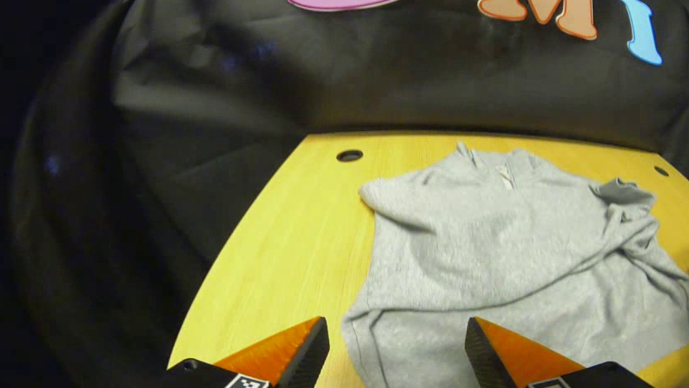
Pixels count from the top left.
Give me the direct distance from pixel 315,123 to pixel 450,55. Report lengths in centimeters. 33.6 cm.
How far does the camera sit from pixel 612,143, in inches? 16.8 in.
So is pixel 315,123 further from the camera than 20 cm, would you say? Yes.
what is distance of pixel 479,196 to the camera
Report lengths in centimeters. 31.5 cm.
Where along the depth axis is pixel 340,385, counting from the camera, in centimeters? 17.1 cm.
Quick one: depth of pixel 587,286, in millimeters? 176 mm.
